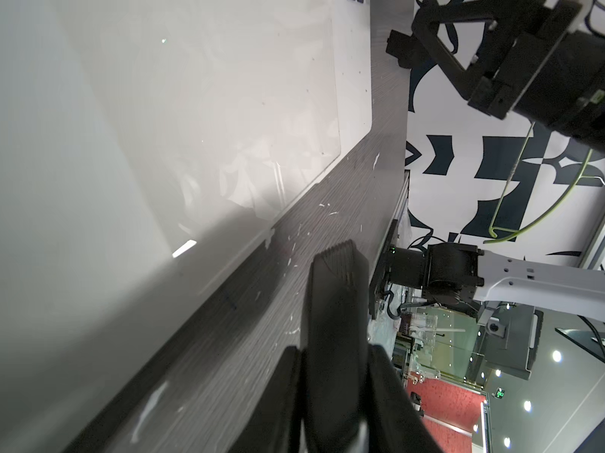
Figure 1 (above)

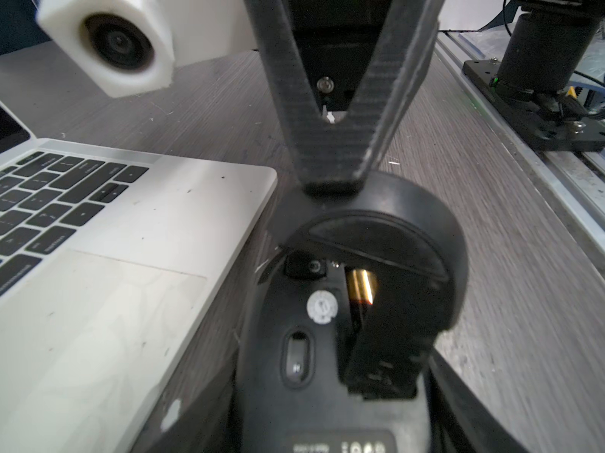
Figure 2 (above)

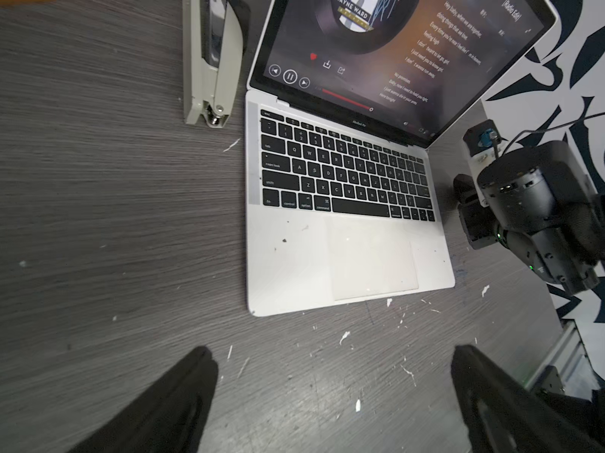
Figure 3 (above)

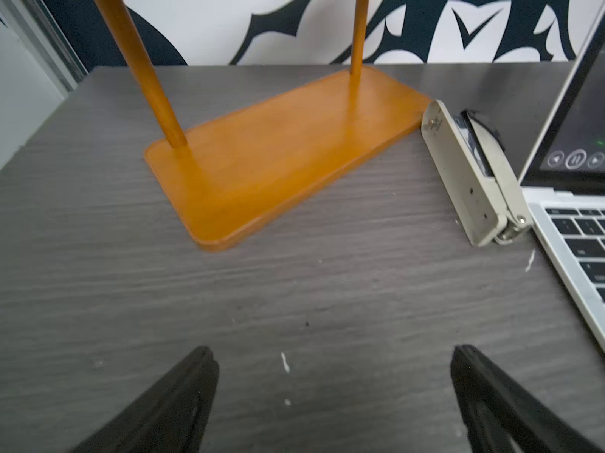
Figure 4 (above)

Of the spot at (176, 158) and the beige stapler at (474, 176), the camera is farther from the spot at (176, 158).
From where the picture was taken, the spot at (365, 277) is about 17.1 cm away.
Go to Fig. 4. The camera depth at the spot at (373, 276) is 17.1 cm.
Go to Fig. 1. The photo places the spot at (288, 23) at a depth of 11.2 cm.
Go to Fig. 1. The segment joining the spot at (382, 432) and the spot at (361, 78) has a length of 23.3 cm.
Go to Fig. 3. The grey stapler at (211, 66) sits 23.0 cm from the camera.
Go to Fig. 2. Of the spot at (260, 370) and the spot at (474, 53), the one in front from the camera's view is the spot at (260, 370).
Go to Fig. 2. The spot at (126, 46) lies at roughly 10.6 cm from the camera.
